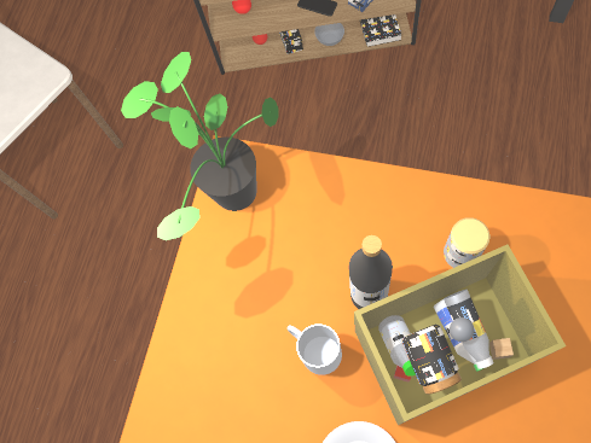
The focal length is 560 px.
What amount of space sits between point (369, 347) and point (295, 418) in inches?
9.35

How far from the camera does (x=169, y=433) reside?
3.524 feet

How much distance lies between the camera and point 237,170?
114.0 cm

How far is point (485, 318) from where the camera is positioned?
1086 mm

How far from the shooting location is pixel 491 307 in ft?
3.586

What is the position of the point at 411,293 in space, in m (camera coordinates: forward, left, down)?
(0.967, -0.204, 0.128)

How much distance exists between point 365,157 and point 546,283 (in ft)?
4.104

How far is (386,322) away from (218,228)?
0.418 metres

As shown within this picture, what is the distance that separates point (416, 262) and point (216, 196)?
0.425m

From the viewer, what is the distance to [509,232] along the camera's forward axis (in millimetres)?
1152

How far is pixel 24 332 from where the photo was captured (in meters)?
2.145

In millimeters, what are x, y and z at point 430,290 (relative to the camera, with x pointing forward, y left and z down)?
(1006, -248, 127)

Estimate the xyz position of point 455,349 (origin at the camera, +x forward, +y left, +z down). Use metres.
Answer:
(1.069, -0.314, 0.253)

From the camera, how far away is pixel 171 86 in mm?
985

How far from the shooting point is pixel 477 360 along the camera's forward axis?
0.974 meters

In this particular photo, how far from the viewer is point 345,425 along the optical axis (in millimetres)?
1027
